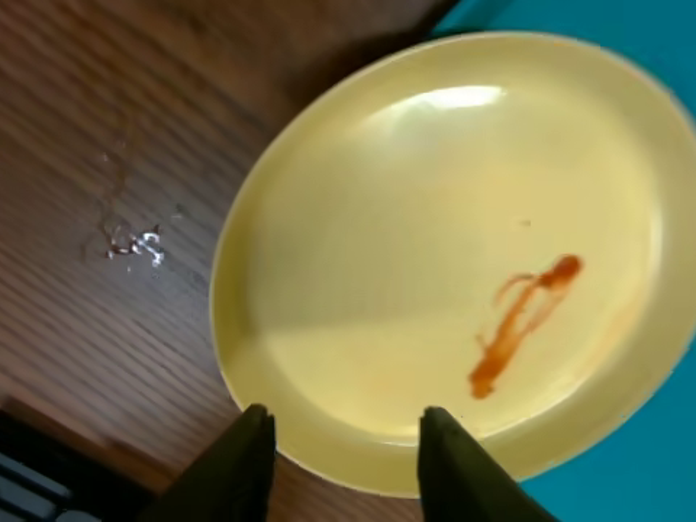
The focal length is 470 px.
How big is the gap between the gripper tips and the plate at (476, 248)? A rough figure will do. Write numbers in words.

Eleven centimetres.

